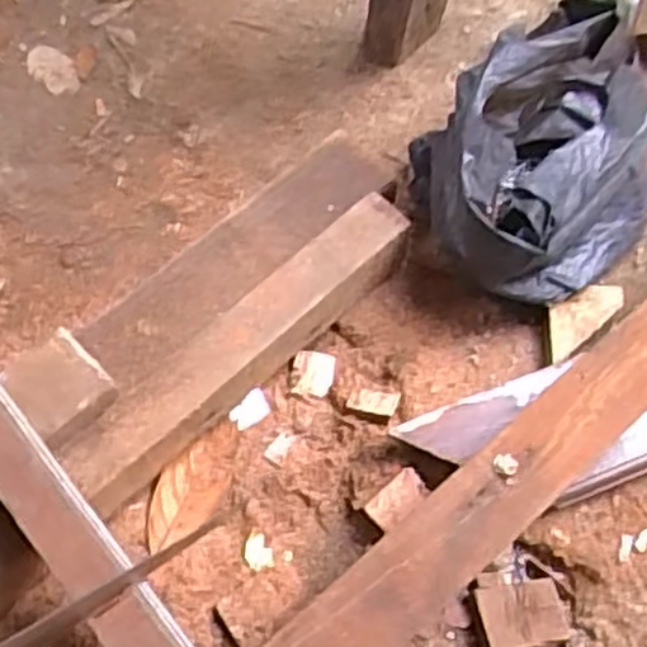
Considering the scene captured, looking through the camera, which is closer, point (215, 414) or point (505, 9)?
point (215, 414)

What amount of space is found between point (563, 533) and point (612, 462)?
0.188 feet

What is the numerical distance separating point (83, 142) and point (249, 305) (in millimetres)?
218

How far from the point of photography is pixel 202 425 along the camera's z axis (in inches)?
23.06

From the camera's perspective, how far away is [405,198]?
2.258ft

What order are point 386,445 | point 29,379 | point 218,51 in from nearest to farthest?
point 29,379 → point 386,445 → point 218,51

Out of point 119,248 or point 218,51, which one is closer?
point 119,248

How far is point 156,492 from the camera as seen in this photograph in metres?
0.60

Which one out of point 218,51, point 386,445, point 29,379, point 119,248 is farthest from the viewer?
point 218,51

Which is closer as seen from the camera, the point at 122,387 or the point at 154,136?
the point at 122,387

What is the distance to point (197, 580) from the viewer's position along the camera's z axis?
0.57 metres

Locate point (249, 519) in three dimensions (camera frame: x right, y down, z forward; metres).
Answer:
(-0.051, 0.133, 0.604)

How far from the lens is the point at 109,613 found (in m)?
0.45

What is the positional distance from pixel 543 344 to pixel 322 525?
0.20m

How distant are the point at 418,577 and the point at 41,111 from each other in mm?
461

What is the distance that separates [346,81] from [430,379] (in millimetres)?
262

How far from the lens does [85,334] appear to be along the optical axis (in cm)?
58.9

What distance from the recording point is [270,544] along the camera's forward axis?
23.60 inches

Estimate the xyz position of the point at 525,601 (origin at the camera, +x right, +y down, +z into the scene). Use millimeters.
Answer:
(130, 179, 571)

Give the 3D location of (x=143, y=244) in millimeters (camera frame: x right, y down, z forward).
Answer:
(-134, -59, 671)

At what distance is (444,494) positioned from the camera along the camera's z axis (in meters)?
0.54

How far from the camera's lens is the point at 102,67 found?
719 mm

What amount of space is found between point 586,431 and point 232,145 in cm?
34.7
